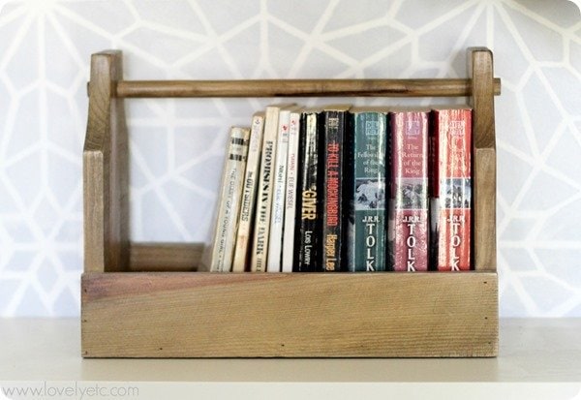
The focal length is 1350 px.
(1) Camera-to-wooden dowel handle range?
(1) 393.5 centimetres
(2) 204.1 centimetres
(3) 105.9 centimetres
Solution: (3) 105.9 centimetres
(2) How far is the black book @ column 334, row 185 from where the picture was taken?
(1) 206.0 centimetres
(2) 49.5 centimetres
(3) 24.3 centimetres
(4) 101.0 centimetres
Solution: (4) 101.0 centimetres
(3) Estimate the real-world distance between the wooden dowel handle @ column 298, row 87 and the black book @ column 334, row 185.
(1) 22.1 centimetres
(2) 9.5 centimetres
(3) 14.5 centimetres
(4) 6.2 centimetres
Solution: (2) 9.5 centimetres
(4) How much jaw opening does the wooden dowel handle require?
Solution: 1.1 centimetres
